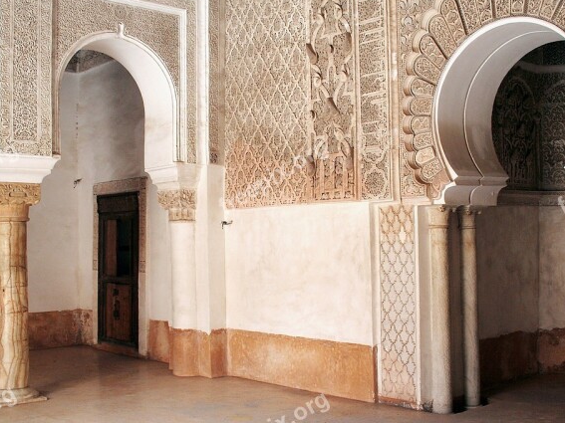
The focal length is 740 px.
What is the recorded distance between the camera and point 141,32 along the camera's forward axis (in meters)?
6.81

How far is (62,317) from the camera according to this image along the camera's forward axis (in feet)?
31.0

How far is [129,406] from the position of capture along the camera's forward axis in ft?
19.6

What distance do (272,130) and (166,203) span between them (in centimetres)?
131

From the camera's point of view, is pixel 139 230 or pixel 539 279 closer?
pixel 539 279

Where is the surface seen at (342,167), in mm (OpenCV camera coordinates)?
(488, -358, 6067)

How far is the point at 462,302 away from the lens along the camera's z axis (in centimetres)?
583

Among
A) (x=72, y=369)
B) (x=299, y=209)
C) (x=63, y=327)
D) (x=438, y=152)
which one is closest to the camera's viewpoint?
(x=438, y=152)

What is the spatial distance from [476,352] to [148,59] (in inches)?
154

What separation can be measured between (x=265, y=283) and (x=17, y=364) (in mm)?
2200

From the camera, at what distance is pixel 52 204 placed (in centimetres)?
952

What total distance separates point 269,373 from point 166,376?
1.10 meters

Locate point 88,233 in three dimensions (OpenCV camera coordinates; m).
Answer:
(-2.49, 0.28, 9.60)

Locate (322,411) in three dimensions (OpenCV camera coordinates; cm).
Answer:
(30, 152, 566)

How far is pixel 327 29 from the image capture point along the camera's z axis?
626 cm

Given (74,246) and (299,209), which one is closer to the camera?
(299,209)

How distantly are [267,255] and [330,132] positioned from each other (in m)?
1.34

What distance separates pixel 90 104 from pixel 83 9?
126 inches

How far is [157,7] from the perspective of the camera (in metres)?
6.93

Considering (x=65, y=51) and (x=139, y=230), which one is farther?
(x=139, y=230)

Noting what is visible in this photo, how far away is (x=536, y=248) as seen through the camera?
23.2ft

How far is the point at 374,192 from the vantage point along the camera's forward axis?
5.81 meters

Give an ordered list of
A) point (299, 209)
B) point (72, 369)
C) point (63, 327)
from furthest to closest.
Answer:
point (63, 327) > point (72, 369) > point (299, 209)
